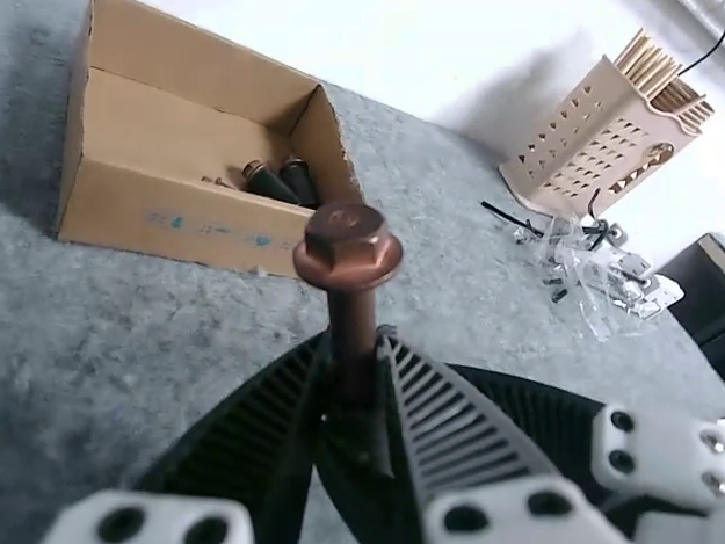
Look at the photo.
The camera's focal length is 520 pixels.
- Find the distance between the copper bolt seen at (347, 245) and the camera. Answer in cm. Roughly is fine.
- 9cm.
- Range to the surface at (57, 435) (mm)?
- 184mm.
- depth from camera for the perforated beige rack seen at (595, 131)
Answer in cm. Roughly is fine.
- 52cm.
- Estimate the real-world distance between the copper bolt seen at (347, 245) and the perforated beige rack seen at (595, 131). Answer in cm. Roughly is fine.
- 51cm.
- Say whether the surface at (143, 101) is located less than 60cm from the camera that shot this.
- Yes.
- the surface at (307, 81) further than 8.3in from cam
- Yes.
